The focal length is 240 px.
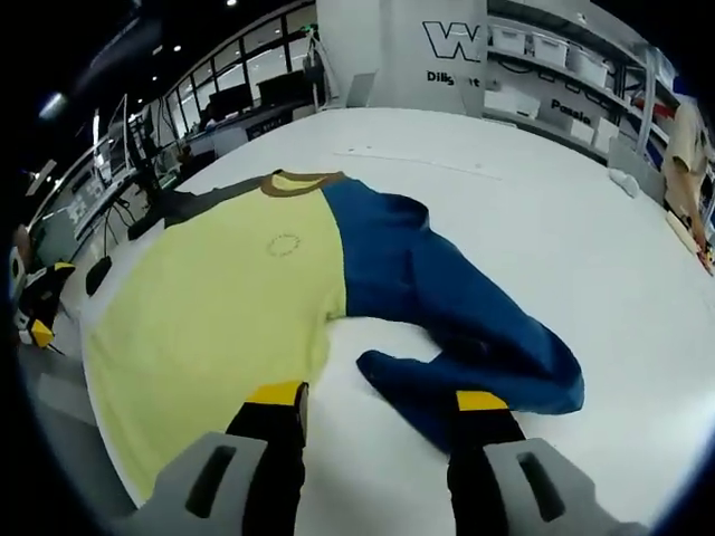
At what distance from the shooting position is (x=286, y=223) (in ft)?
0.779

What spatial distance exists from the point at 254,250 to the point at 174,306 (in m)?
0.105

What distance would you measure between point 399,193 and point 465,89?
162.2 centimetres

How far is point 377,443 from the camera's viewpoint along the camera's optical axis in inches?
4.13

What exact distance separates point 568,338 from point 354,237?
7.93 inches

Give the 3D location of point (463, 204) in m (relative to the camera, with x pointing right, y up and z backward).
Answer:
(0.105, 0.085, -0.245)

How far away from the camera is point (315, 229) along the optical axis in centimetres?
22.4

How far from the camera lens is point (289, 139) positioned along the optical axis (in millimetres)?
526

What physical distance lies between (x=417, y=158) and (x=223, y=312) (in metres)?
0.351

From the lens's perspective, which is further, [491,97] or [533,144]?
[491,97]

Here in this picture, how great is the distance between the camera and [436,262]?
0.557 ft

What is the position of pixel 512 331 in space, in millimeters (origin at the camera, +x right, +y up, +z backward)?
(82, -30, -116)

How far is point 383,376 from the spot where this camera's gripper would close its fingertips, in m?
0.004

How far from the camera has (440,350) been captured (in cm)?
13.9

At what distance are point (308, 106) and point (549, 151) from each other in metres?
2.333

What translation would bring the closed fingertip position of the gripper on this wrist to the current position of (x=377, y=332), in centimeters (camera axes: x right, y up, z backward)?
(-0.7, 2.1, -2.4)

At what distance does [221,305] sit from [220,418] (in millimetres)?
96

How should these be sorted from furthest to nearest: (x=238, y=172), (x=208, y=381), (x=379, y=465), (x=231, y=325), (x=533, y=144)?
1. (x=533, y=144)
2. (x=238, y=172)
3. (x=231, y=325)
4. (x=208, y=381)
5. (x=379, y=465)

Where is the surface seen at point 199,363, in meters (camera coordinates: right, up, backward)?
(-0.131, -0.064, -0.136)

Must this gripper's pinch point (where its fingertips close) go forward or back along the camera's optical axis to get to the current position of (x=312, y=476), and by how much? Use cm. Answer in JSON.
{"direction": "back", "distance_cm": 3.6}

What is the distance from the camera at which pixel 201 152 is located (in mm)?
1753

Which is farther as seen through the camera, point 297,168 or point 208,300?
point 297,168

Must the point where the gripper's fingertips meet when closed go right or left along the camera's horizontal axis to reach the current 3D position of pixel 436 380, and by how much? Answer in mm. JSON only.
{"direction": "right", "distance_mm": 24}

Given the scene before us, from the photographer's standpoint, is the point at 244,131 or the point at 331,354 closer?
the point at 331,354

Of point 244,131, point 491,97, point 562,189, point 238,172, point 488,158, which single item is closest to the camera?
point 562,189

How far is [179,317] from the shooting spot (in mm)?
165

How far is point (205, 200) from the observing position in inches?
12.54
